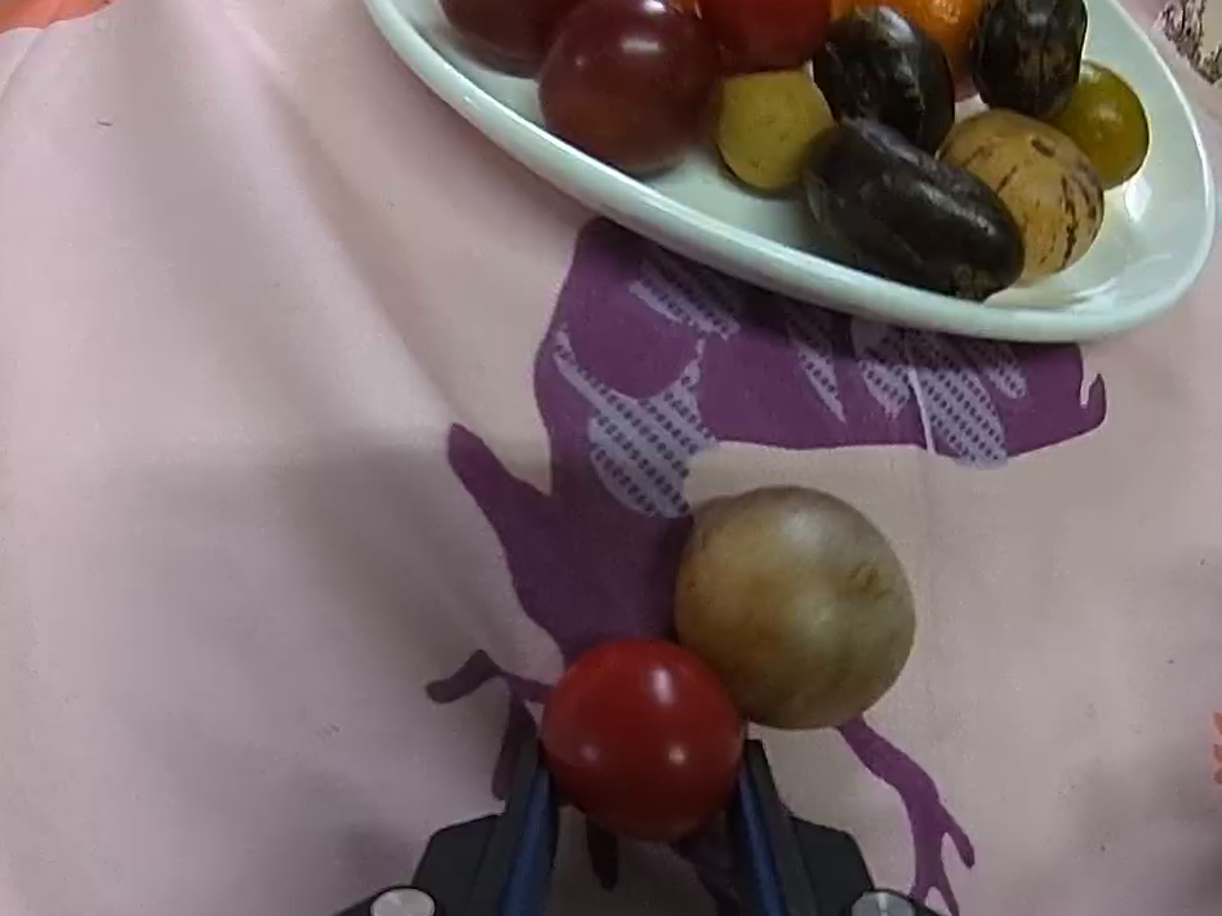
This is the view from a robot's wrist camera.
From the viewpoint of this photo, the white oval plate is 0.171 m away.
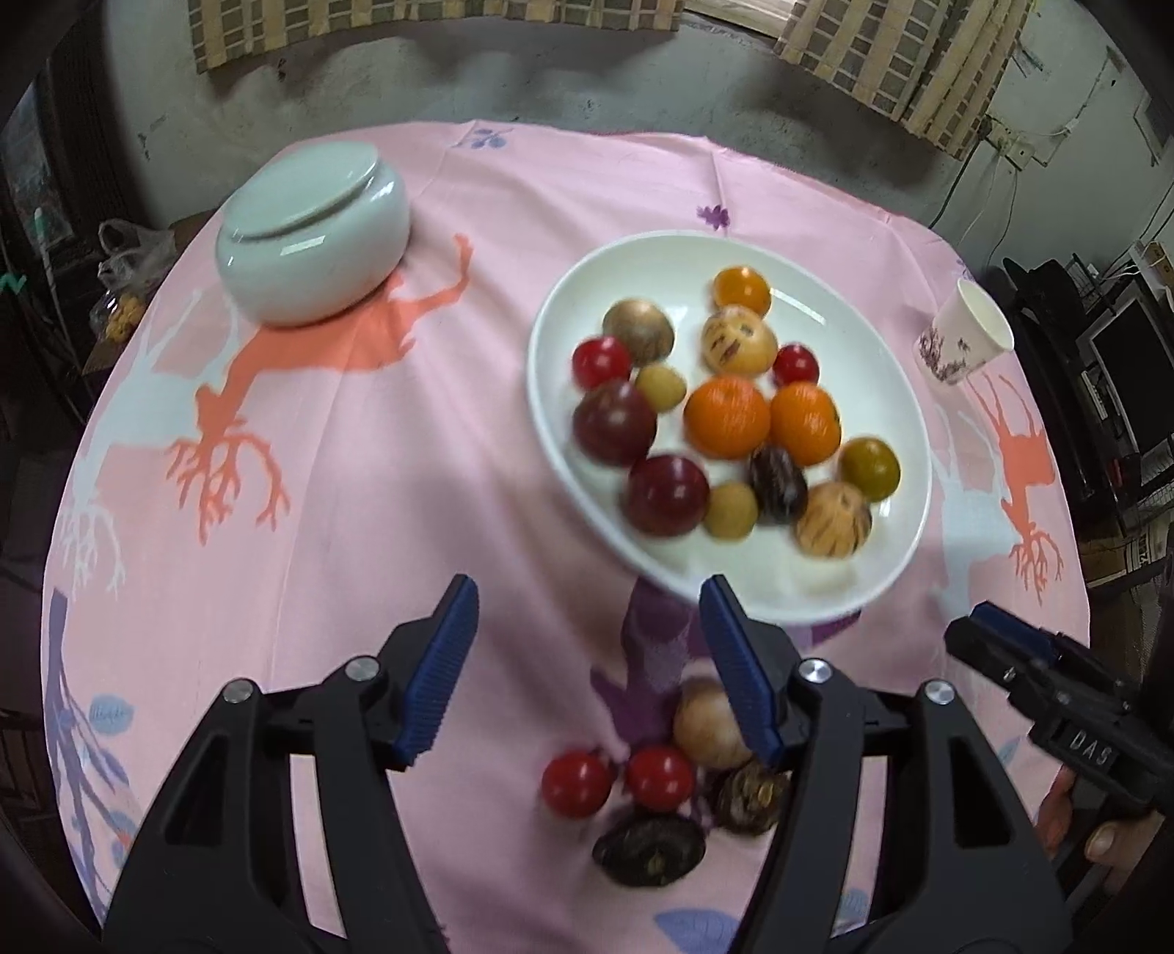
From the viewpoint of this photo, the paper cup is 0.256 m away.
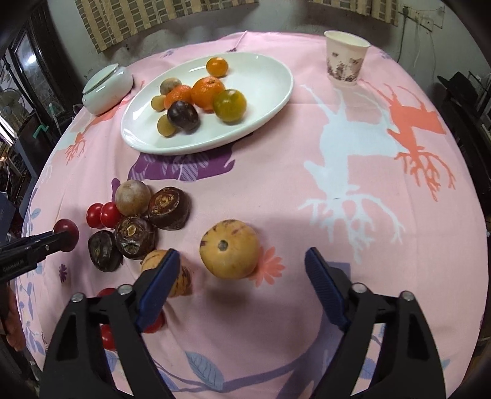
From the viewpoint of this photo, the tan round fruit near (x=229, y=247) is 0.131 m away.
